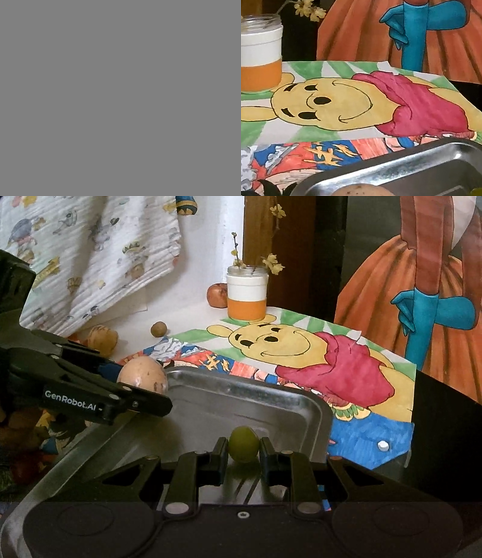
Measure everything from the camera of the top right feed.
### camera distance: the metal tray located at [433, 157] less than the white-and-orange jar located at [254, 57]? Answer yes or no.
Yes.

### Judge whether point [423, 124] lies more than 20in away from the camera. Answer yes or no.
No.

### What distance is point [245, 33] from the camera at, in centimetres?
32.1cm.

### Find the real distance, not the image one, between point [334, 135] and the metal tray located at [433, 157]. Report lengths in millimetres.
109mm.

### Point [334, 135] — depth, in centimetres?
28.1cm.

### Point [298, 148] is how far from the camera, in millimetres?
237mm.

